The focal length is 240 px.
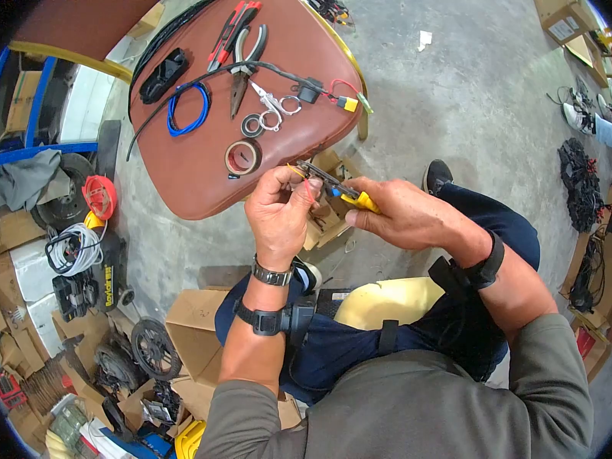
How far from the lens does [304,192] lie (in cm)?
26.5

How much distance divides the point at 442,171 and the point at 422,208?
502 millimetres

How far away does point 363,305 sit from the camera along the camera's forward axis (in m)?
0.53

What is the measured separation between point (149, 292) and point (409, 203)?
132.6 centimetres

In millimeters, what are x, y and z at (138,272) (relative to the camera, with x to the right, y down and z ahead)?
(-921, 233, 1038)

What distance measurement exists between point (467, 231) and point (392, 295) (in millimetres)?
363

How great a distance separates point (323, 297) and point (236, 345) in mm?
508

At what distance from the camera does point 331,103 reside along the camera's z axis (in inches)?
10.66

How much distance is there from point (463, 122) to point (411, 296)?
596 mm

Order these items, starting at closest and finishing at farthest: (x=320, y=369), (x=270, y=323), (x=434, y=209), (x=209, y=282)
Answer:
1. (x=434, y=209)
2. (x=270, y=323)
3. (x=320, y=369)
4. (x=209, y=282)

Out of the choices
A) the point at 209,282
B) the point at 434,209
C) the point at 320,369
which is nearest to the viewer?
the point at 434,209

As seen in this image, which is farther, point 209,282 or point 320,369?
point 209,282

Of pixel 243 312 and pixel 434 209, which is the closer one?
pixel 434 209

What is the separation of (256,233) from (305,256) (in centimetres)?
56.4

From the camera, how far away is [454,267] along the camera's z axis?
0.25m

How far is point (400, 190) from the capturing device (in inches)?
9.38

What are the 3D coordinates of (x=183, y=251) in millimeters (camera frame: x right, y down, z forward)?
(-533, 93, 920)

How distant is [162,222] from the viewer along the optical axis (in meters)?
0.90

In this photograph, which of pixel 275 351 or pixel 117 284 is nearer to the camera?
pixel 275 351

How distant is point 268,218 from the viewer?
0.26 m

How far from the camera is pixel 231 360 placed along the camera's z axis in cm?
29.3

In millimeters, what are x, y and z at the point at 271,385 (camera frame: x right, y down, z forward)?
(-56, 239, 303)

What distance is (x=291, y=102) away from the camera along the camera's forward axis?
277 millimetres
